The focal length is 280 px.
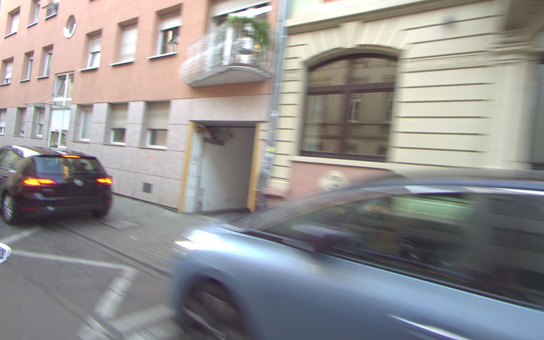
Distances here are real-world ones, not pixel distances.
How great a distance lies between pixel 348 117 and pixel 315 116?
1.09 meters

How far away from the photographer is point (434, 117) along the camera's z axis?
15.4 ft

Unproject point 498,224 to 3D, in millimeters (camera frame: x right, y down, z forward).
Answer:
(960, 193, 1193)

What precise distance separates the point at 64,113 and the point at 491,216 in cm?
1453

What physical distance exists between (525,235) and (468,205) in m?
0.23

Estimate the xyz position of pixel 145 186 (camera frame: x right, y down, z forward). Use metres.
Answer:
(-3.89, 0.24, 8.53)

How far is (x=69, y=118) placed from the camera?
11.4 meters

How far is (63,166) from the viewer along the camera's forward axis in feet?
18.7

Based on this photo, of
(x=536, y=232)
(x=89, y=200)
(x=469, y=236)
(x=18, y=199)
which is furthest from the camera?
(x=89, y=200)

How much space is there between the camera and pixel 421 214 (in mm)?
1430

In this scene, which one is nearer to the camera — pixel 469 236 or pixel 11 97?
pixel 469 236

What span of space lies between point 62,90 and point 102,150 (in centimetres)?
517

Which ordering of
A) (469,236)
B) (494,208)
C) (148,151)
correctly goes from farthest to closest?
(148,151), (469,236), (494,208)

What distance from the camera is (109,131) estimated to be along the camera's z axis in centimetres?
1005

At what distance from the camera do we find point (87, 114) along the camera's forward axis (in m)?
11.1

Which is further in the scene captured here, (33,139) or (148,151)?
(33,139)

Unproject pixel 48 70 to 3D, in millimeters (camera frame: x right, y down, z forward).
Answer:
(-10857, -4982, 13484)

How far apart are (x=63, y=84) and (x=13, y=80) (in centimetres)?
500

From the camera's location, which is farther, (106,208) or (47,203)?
(106,208)

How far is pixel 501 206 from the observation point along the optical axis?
1.29 m

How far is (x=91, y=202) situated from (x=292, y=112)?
4.50 meters

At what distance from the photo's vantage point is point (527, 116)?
406 centimetres

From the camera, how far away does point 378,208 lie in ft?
4.96
